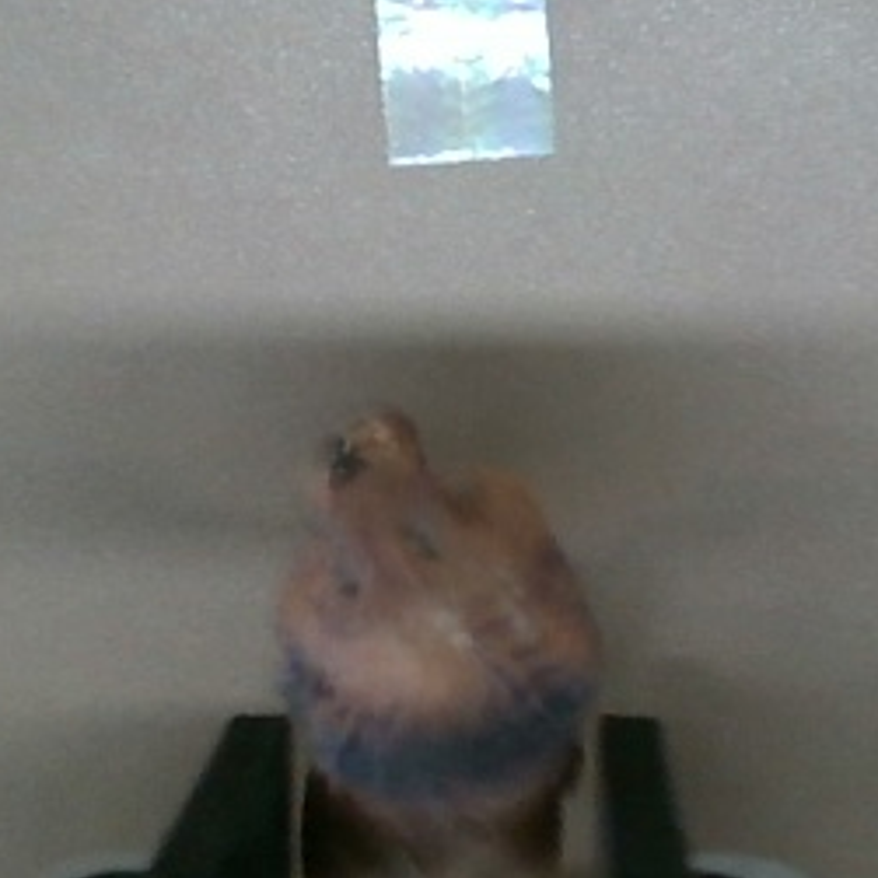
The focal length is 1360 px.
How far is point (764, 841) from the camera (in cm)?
19.6
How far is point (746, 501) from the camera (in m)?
0.193
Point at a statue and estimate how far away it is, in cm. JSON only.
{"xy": [442, 638], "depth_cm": 12.7}
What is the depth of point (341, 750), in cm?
13.2
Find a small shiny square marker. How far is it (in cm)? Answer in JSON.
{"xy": [463, 57], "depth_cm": 18.9}
